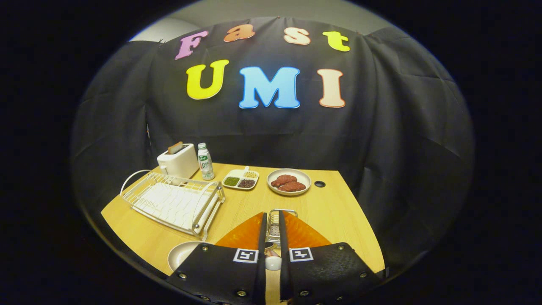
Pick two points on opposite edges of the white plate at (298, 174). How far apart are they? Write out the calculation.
Real size ≈ 19.8 cm
Edge pixels: (267, 182), (311, 182)
Size in pixels = 311 - 267 = 44 px
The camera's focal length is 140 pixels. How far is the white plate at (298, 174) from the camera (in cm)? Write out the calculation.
Depth = focal length · real size / size in pixels = 140 · 19.8 / 44 = 63.0 cm
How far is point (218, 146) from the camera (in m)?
0.831
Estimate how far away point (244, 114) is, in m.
0.759
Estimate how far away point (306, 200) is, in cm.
51.0
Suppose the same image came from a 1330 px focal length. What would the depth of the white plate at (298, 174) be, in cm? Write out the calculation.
Depth = focal length · real size / size in pixels = 1330 · 19.8 / 44 = 598.5 cm
